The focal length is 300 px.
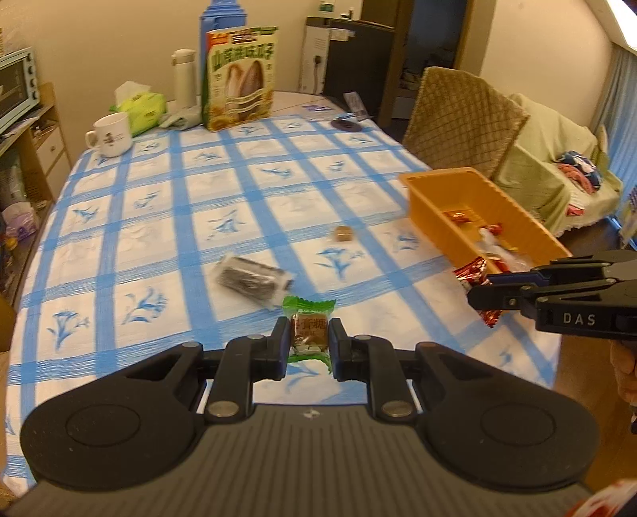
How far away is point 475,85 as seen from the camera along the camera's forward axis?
78.2 centimetres

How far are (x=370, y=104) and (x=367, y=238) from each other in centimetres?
100.8

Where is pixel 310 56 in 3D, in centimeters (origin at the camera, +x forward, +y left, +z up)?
(110.5, -0.1, 86.0)

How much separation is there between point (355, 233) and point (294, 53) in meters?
1.20

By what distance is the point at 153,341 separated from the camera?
268mm

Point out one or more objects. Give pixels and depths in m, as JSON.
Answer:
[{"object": "green-wrapped candy", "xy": [309, 331], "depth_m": 0.142}]

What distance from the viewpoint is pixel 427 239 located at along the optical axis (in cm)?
43.1

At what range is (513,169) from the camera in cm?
164.5

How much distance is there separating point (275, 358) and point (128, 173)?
1.837 ft

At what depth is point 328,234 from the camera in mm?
415

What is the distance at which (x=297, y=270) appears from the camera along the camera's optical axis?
0.36m

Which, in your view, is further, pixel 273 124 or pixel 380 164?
pixel 273 124

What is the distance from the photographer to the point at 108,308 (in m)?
0.28

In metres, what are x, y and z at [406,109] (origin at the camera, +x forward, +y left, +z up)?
(3.040, -1.110, 1.652)

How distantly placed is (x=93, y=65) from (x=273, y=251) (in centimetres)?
131.7

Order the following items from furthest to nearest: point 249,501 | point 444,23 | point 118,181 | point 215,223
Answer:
point 444,23 > point 118,181 > point 215,223 > point 249,501

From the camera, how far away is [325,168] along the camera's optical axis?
55.2 centimetres

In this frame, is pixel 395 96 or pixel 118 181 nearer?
pixel 118 181
